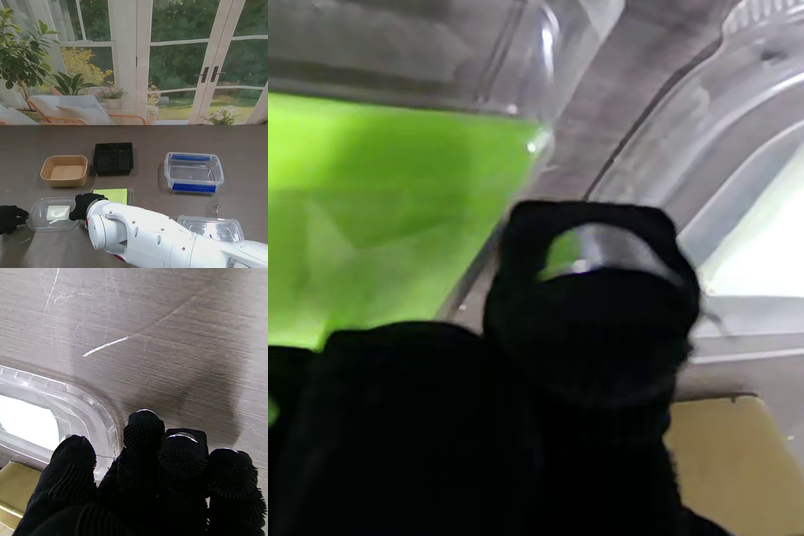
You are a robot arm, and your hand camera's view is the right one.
the spot at (456, 157) depth value: 9.0 centimeters
the spot at (311, 320) camera distance: 10.7 centimeters
depth reading for the spot at (498, 309): 6.3 centimeters
nearest pick (the spot at (496, 185), the spot at (588, 318)): The spot at (588, 318)
camera range to the spot at (403, 257): 10.2 centimeters
the spot at (783, 153) camera depth: 12.6 centimeters
